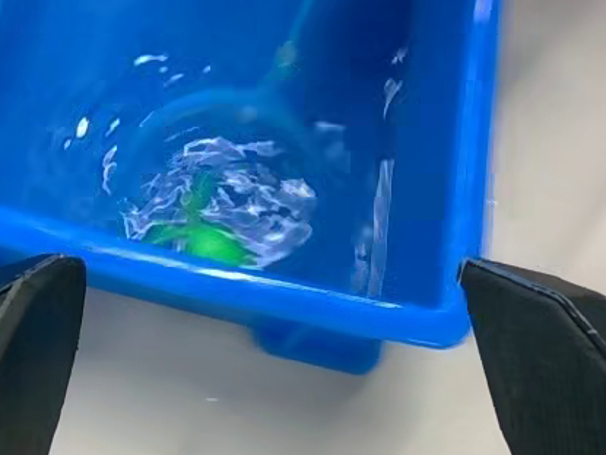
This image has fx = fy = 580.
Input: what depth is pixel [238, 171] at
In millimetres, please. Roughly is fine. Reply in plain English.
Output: Roughly 209 mm.
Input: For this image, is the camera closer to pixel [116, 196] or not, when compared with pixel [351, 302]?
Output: no
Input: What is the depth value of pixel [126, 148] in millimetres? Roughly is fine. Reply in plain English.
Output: Pixel [126, 148] sits about 206 mm away.
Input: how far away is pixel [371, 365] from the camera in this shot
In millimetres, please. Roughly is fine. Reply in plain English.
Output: Looks like 204 mm.
